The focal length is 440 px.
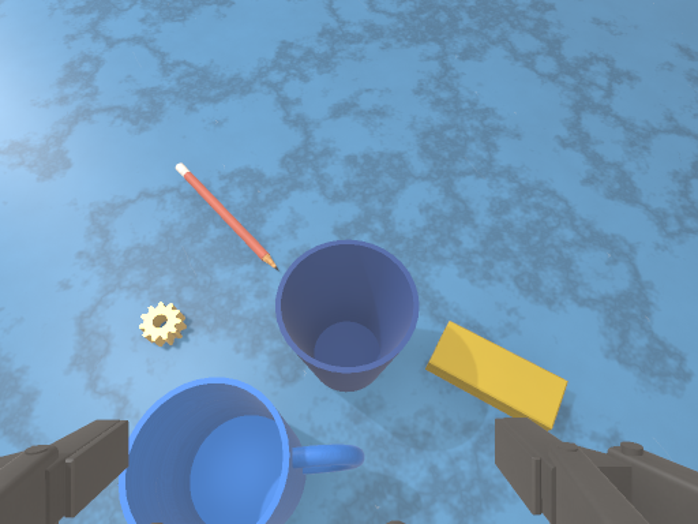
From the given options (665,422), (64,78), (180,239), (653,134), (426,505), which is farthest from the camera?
(64,78)

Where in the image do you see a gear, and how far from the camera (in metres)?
(156, 322), 0.331 metres

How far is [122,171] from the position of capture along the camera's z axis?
40.8cm

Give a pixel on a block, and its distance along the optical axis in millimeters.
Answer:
(498, 375), 301 millimeters

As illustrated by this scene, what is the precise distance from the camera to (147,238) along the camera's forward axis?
375 millimetres

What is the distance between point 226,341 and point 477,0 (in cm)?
49.1

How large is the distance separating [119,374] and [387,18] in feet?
1.525

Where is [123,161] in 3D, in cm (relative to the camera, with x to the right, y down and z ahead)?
(-21.0, -9.3, 41.4)

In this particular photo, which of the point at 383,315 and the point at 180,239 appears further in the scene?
the point at 180,239

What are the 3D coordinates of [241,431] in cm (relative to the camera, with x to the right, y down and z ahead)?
(-7.2, 11.4, 29.9)

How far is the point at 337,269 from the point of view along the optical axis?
27.8 cm

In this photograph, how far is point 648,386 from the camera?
0.318 metres

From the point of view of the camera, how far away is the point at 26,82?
1.520 feet

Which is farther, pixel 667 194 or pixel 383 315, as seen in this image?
pixel 667 194

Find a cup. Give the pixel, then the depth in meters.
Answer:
(346, 311), 0.324 meters

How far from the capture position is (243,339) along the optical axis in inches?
13.12

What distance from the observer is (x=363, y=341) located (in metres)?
0.329

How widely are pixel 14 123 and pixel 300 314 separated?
376 millimetres

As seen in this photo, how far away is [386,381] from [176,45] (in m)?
0.428

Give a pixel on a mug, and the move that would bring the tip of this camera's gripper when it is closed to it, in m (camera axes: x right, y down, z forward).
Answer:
[220, 459], offset (-0.074, 0.076, 0.160)

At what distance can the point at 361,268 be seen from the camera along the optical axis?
275 mm

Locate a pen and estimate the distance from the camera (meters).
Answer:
(225, 214), 0.376 meters
